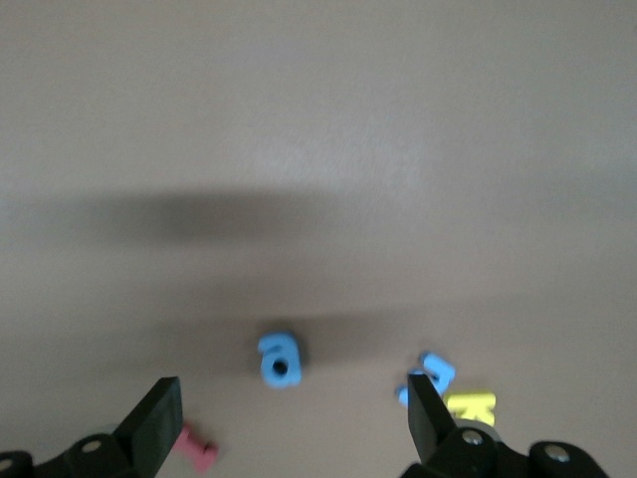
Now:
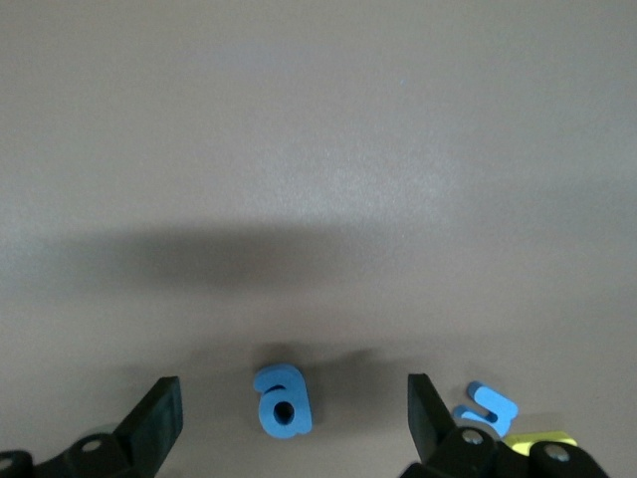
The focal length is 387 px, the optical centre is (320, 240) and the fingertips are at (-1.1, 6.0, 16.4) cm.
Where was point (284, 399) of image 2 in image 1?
[280, 359]
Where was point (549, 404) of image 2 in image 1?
[480, 371]
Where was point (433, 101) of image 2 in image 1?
[412, 98]
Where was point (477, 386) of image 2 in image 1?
[427, 351]
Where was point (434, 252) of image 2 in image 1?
[406, 225]
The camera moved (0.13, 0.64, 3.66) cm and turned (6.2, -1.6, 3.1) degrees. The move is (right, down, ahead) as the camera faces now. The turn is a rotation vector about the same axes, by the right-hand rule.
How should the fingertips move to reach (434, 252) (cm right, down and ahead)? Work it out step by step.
Match in image 1: (406, 225)
Lens distortion: small
Corrected for the turn = (406, 225) rotated by (-6.2, 1.6, -3.1) degrees = (418, 262)
Disparity in x = 418 - 434 = -16 px
Pixels from centre = 418 - 320 = 98 px
Depth = (focal length · move right - pixels from centre · move ahead) / disparity = (387 · 0.13 - 98 · 3.66) / (-16) = (50.31 - 358.68) / (-16) = -308.37 / (-16) = 19.3 cm
Right of the camera = (x - centre x) · depth / focal length = (434 - 320) · 19.3 / 387 = 5.7 cm
Down from the camera = (y - centre y) · depth / focal length = (252 - 240) · 19.3 / 387 = 0.6 cm
Offset = (right, down, depth) - fingertips = (5.7, 0.6, 19.3) - (-1.1, 6.0, 16.4) = (6.8, -5.4, 2.9) cm
Between the fingers? no
